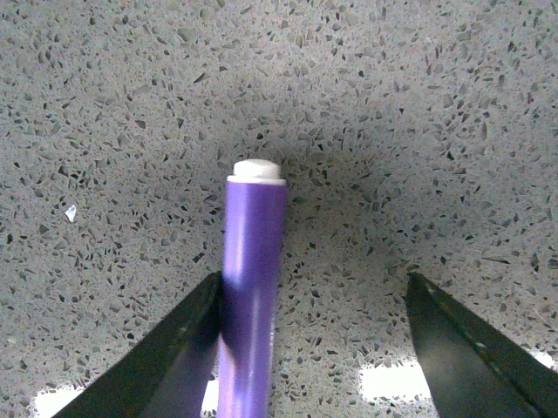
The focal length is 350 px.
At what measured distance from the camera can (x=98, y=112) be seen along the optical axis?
10.2 centimetres

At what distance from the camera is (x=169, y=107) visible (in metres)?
0.101

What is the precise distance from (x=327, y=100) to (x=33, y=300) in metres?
0.109

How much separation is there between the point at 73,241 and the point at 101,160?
27 mm

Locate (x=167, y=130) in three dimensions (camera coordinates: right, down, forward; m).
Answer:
(-0.032, -0.025, 0.101)

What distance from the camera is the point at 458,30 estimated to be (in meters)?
0.096

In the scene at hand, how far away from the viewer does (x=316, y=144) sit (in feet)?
0.328

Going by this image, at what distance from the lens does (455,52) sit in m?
0.097

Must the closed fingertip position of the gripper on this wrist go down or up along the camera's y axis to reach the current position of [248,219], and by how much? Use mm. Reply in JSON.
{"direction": "up", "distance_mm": 20}

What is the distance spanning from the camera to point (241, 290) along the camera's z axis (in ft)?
0.295

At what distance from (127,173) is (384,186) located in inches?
2.98

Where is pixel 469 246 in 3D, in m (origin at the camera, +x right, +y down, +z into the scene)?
(0.056, 0.009, 0.102)

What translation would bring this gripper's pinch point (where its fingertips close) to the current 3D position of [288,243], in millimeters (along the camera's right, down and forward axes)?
(-6, -13, 1)

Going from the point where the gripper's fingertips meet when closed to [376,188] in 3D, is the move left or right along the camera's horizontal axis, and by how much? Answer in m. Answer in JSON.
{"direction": "right", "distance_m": 0.019}

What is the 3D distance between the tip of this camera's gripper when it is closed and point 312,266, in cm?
0.6

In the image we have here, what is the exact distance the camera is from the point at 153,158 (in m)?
0.102

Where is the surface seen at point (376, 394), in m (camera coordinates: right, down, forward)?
(0.030, 0.056, 0.107)

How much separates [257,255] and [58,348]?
0.245 feet

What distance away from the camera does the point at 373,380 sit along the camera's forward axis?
10.7cm

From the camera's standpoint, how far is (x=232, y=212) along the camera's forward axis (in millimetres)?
89

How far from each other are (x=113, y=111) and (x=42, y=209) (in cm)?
3.7

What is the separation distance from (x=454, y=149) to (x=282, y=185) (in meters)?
0.052
